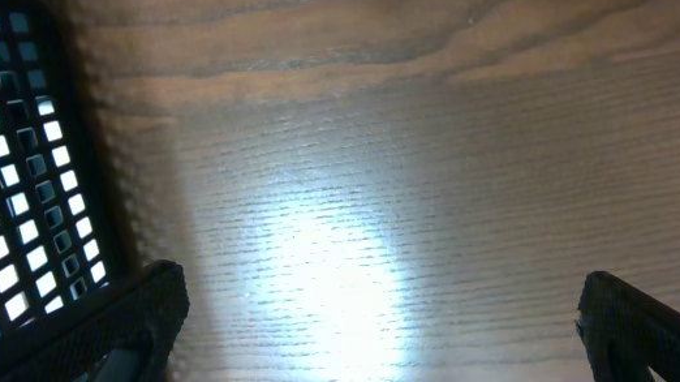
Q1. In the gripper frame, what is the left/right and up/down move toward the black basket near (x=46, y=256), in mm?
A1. Move the gripper 144 mm to the left and 47 mm down.

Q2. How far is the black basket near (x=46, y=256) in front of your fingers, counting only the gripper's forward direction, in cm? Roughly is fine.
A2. 7 cm ahead.

